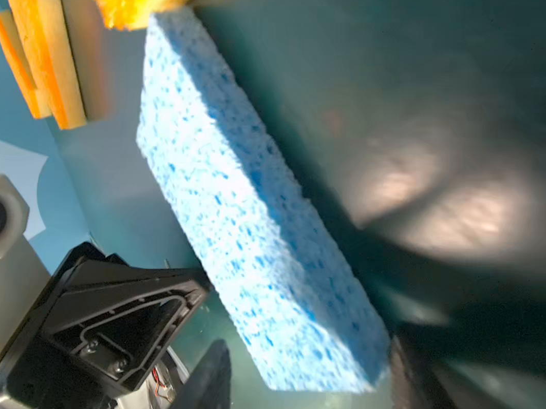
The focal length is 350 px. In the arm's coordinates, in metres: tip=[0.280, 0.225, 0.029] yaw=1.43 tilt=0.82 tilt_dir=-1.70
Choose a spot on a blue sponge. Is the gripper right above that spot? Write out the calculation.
Blue sponge: at (306, 320)
Where the gripper would land: (314, 341)
Offset right in the picture ≈ -0.004 m
Offset up in the picture ≈ 0.005 m
Picture right, in the arm's axes = (cos(yaw), sin(yaw)) = (cos(1.43), sin(1.43)) = (0.140, 0.990)
Picture up, in the arm's axes = (-sin(yaw), cos(yaw)) = (-0.990, 0.140)
Move = offset right × picture right + offset up × picture up = -0.004 × (0.140, 0.990) + 0.005 × (-0.990, 0.140) = (-0.006, -0.003) m
Goal = tip + move = (0.280, 0.225) + (-0.006, -0.003) = (0.274, 0.222) m
Distance to move = √((-0.006)² + (-0.003)²) = 0.007 m
Lined up (within 0.02 m)? 0.007 < 0.02, so yes
